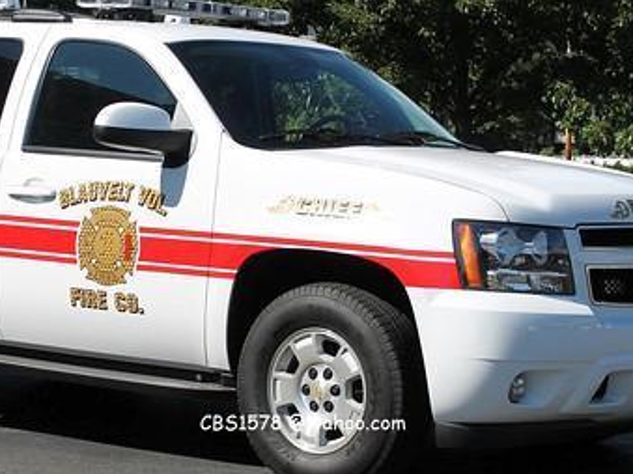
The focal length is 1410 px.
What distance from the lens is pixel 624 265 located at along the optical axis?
18.3 feet

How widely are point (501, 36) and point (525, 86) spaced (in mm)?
1406

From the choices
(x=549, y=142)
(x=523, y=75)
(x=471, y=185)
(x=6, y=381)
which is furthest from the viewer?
(x=549, y=142)

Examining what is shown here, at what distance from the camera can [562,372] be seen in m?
5.38

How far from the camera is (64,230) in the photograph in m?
6.27

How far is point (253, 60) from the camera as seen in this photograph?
6.55 meters

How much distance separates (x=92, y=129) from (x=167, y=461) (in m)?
1.52

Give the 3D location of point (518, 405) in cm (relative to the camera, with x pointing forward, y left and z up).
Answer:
(540, -76, -64)

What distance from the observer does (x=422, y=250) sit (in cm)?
541

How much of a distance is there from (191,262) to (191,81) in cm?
83

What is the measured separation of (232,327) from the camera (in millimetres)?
5947

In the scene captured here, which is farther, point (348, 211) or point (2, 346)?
point (2, 346)

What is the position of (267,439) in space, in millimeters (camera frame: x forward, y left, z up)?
(5777, 198, -826)

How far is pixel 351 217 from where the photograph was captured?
5.58 metres

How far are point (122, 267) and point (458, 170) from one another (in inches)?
59.6

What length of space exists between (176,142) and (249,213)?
462 millimetres

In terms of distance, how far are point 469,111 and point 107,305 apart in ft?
50.8

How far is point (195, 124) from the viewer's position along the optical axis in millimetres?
6099

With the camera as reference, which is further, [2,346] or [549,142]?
[549,142]

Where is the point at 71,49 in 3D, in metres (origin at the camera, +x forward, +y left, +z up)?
(6.58, 1.15, 0.88)

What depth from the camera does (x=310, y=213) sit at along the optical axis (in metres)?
5.68

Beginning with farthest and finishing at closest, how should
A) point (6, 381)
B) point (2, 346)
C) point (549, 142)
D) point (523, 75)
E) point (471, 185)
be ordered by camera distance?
point (549, 142)
point (523, 75)
point (6, 381)
point (2, 346)
point (471, 185)
